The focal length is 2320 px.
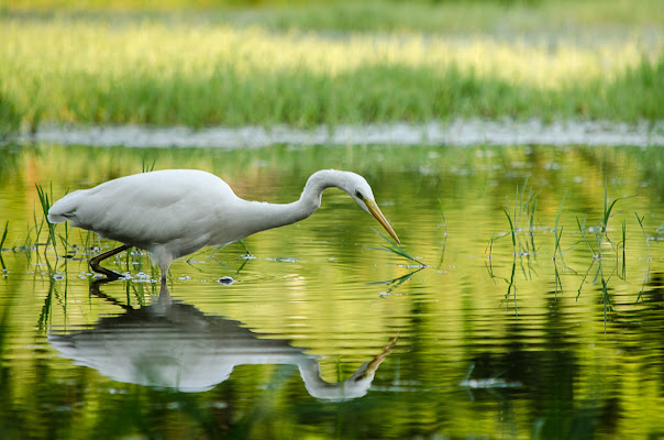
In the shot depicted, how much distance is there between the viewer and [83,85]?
121 feet

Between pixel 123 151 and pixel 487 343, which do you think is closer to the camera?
pixel 487 343

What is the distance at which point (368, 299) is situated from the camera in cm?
1379

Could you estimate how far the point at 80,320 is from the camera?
12.8m

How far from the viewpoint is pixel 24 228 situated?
62.6ft

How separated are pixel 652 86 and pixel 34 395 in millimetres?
27970

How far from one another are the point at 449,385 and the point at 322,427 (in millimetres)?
1211

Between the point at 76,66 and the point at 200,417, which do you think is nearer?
the point at 200,417

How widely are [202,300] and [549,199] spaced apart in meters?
9.43

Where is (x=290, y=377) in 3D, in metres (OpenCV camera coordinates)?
(-0.19, 0.71, 10.43)

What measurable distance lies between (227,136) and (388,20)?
40011mm

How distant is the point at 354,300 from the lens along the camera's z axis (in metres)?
13.7

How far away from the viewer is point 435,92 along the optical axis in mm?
37937

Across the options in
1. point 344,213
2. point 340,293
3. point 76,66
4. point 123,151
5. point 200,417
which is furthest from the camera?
point 76,66

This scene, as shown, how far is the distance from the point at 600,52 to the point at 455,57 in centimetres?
329

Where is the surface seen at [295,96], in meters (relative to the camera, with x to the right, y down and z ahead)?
(-0.58, -1.95, 36.56)

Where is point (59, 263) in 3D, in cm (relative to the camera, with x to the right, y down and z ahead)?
(-196, 31, 1669)

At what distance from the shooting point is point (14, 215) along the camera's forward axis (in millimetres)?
20500

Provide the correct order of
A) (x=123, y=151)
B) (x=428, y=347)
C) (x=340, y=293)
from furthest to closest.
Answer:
(x=123, y=151) → (x=340, y=293) → (x=428, y=347)

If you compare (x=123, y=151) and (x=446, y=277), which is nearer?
(x=446, y=277)

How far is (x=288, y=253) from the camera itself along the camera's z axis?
56.0ft

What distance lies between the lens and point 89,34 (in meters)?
45.3

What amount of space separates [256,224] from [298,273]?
36.9 inches
